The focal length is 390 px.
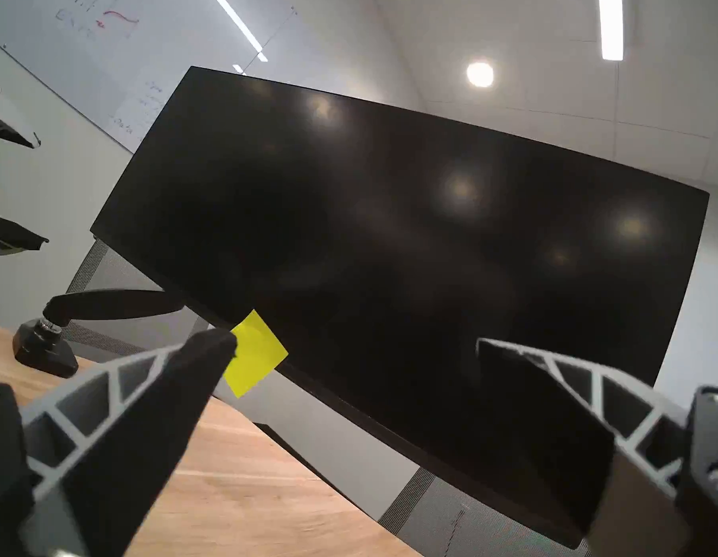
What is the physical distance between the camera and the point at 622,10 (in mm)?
1506

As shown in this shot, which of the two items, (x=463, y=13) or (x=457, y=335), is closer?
(x=457, y=335)

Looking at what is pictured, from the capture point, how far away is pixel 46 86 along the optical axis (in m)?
1.300

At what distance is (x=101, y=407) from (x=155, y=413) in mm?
11

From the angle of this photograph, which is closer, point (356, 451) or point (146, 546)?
point (146, 546)

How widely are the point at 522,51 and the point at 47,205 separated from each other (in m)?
2.766

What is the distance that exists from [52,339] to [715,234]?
3.303 m

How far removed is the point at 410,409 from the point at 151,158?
0.584 meters

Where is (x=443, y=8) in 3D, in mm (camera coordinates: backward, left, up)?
(-2244, -554, 1737)

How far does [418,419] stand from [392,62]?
10.002 ft

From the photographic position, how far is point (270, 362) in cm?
44.6

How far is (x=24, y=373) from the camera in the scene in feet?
1.562

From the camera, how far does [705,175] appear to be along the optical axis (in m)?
2.266

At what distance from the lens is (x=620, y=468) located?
0.063 meters

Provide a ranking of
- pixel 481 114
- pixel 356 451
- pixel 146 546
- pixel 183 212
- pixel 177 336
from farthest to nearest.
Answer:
pixel 481 114
pixel 356 451
pixel 177 336
pixel 183 212
pixel 146 546

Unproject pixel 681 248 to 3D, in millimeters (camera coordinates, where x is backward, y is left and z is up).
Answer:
(-317, -294, 23)

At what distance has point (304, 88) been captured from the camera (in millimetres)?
534

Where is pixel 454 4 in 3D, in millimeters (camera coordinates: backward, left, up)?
(-2182, -615, 1720)

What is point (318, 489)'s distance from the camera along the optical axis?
761mm

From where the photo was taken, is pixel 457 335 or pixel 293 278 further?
pixel 293 278

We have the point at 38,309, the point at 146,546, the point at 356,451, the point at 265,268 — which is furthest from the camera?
the point at 356,451

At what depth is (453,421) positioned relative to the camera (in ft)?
1.183

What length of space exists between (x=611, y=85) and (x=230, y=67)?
226.2 cm
